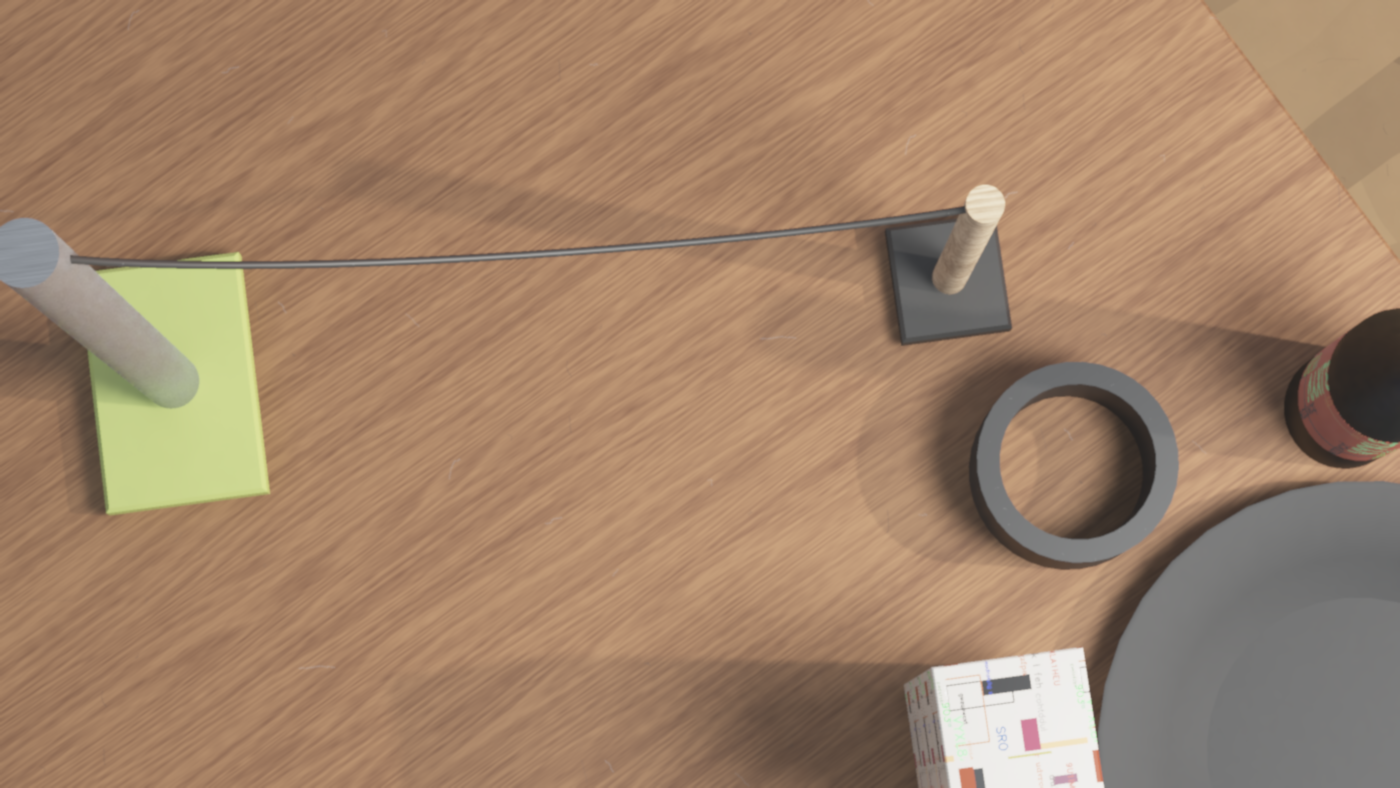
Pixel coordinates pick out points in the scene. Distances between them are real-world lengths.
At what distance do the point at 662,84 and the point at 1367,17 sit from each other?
111.3 cm

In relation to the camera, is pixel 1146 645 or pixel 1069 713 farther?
pixel 1146 645

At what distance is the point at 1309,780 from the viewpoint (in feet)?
5.397

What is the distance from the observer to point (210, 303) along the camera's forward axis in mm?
1663

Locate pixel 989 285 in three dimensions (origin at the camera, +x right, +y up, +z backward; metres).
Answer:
(0.144, 0.054, -1.666)

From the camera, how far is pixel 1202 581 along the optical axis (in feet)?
5.391

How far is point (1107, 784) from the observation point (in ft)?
5.329

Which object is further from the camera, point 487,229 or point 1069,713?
point 487,229

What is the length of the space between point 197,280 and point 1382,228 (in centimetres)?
124.7

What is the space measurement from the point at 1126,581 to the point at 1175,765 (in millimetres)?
94

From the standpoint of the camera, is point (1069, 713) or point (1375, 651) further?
point (1375, 651)

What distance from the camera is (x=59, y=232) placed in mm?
1682

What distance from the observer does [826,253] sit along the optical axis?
1683 mm

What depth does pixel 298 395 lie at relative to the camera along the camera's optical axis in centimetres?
167.3

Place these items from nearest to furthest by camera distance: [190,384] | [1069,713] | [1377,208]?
[1069,713] < [190,384] < [1377,208]

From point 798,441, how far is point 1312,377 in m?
0.256

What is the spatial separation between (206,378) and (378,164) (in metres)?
0.139

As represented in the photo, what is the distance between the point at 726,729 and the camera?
165.3 centimetres

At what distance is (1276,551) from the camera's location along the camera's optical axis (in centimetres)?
164.9

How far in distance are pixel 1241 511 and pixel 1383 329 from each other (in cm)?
15.9

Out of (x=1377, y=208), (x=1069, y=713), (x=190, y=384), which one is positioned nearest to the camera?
(x=1069, y=713)

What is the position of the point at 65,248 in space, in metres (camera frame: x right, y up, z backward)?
(-0.247, 0.057, -1.301)

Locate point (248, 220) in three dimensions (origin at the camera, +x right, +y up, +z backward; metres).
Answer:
(-0.227, 0.087, -1.684)
